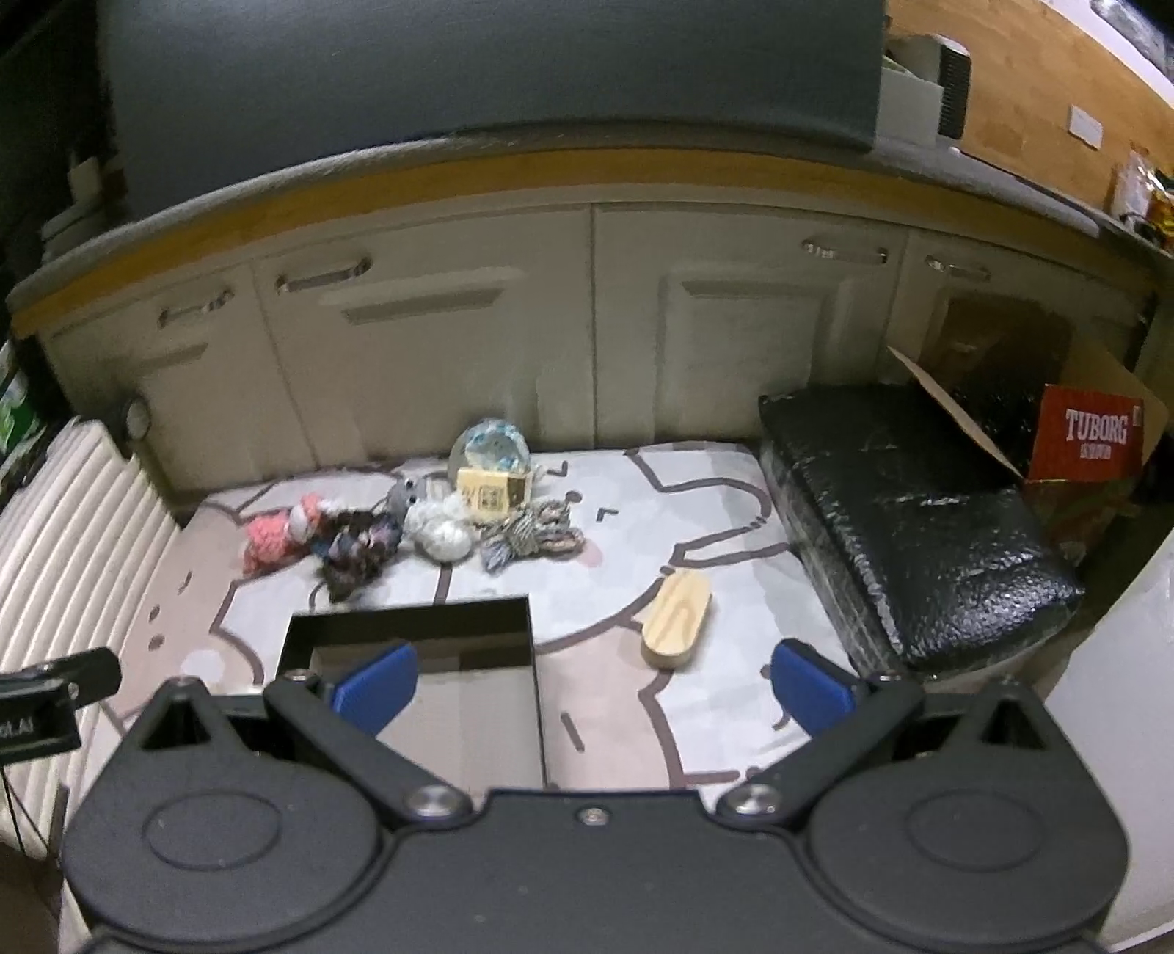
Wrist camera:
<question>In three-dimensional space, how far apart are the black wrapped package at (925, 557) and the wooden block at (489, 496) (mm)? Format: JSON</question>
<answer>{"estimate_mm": 412}</answer>
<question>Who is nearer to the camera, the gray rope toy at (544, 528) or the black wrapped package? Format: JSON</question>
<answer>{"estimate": "black wrapped package"}</answer>
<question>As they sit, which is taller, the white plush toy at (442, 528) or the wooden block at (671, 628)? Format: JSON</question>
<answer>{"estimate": "white plush toy"}</answer>
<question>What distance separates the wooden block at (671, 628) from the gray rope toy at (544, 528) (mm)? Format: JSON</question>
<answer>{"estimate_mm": 153}</answer>
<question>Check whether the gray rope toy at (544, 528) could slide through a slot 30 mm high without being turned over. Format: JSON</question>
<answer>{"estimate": false}</answer>
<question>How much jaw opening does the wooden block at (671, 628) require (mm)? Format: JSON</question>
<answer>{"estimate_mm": 43}</answer>
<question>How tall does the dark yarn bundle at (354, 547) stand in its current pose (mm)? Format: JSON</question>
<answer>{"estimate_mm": 49}</answer>
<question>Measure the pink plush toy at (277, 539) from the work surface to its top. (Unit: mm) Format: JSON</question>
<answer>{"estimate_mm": 53}</answer>
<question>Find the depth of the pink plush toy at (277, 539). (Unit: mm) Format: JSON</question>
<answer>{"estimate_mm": 490}</answer>
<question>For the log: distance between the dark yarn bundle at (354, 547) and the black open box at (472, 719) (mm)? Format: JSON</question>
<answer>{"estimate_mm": 195}</answer>
